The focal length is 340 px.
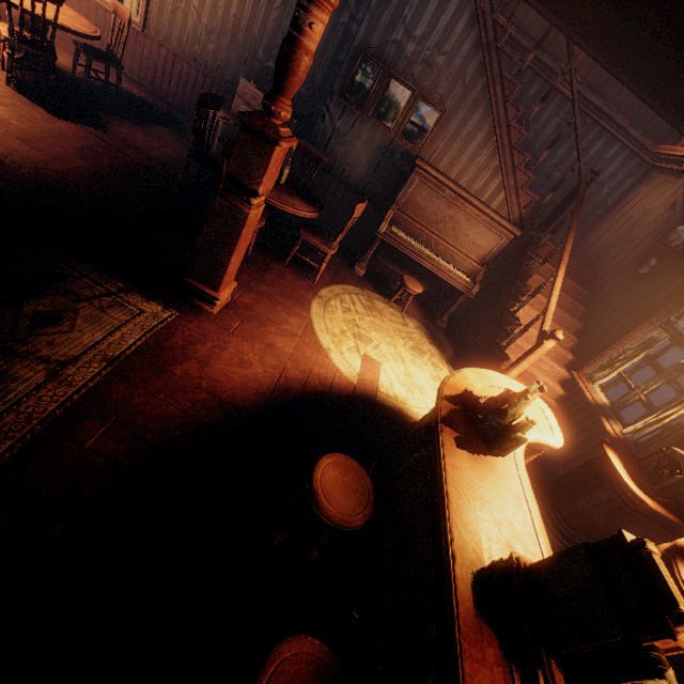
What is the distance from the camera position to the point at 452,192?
17.2 ft

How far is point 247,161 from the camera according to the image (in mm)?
2510

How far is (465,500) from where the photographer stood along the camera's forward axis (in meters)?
1.79

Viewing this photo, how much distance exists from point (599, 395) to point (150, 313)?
5.45m

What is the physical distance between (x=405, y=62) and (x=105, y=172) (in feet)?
14.3

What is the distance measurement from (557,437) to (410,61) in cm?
535

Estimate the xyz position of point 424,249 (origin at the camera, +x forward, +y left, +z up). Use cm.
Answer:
(547, -132, 148)

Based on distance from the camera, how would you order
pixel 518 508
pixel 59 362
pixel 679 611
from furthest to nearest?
pixel 59 362
pixel 518 508
pixel 679 611

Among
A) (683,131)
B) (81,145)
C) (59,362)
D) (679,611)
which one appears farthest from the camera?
(683,131)

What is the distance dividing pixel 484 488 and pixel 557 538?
225cm

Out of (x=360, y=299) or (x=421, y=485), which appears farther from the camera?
(x=360, y=299)

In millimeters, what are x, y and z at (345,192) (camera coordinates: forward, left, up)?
(6023, -66, 2626)

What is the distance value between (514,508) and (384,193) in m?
5.34

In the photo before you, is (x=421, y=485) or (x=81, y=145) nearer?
(x=421, y=485)

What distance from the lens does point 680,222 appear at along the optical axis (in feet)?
16.2

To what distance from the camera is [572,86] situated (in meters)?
4.75

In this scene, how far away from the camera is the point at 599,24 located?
380cm

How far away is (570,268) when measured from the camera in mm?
5832

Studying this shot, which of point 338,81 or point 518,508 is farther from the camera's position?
point 338,81

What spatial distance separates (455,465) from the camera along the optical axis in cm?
195

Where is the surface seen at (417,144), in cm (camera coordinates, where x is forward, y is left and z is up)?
(547, -121, 316)

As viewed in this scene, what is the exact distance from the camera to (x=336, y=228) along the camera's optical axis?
20.9 feet

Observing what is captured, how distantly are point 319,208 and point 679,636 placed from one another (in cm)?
449
